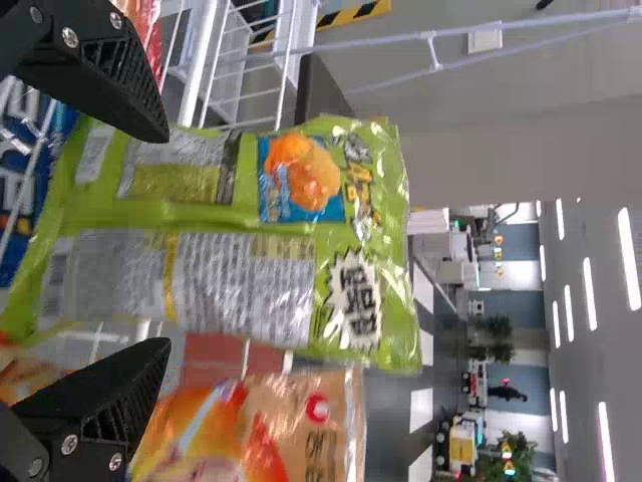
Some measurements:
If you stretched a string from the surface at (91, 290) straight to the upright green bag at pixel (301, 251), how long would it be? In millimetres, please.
It comes to 110 mm.
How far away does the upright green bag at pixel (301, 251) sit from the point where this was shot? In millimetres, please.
About 213 mm from the camera.
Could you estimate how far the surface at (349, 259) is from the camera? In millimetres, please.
The surface at (349, 259) sits about 219 mm away.
